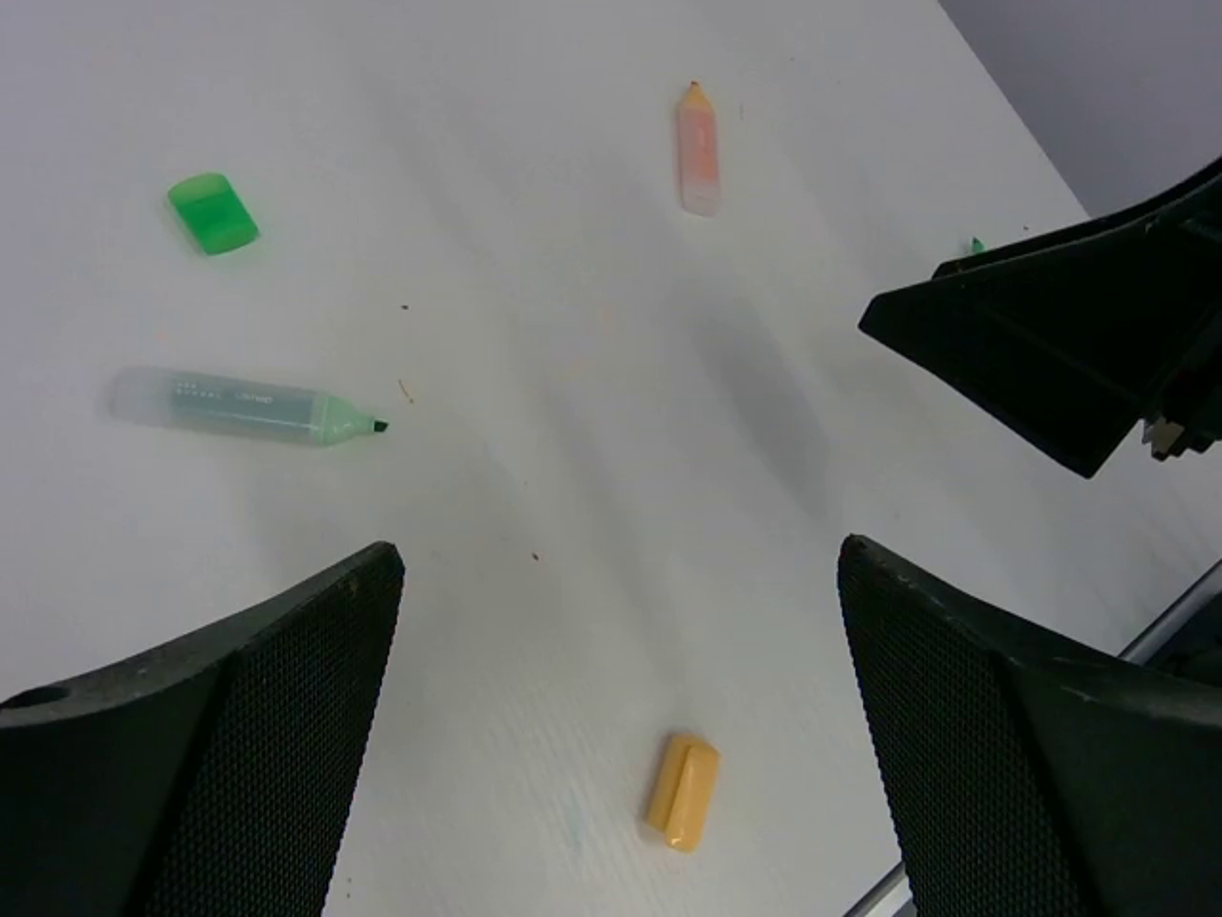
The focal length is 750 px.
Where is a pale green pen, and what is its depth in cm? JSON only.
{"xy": [155, 396], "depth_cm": 30.4}
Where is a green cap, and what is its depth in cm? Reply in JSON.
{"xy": [205, 199], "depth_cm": 33.5}
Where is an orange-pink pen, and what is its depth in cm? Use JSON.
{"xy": [697, 123], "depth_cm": 47.2}
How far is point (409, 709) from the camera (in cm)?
30.0
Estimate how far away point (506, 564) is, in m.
0.34
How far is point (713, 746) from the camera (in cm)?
34.0
